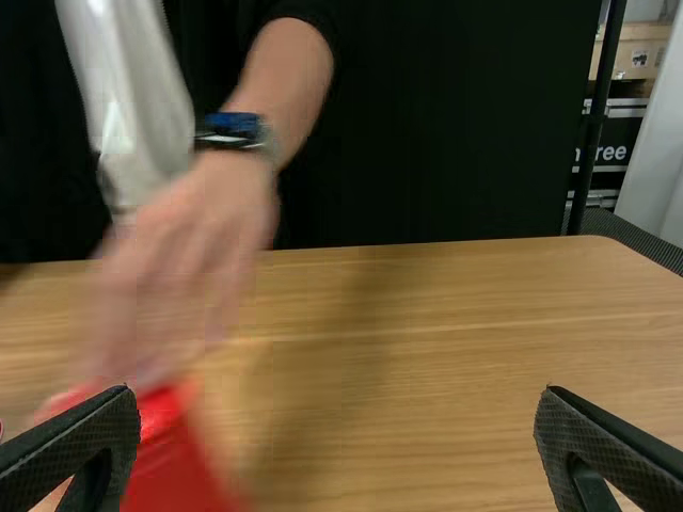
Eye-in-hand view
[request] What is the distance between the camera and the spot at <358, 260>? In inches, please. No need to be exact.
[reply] around 23 inches
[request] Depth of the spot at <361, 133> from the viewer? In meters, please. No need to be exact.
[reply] around 0.70 meters
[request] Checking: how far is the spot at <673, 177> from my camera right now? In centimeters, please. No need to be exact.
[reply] around 186 centimeters
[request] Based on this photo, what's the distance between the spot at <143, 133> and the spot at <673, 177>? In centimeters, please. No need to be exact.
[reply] around 224 centimeters
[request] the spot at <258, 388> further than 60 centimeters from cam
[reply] no
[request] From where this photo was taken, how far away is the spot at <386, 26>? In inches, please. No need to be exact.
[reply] around 25 inches
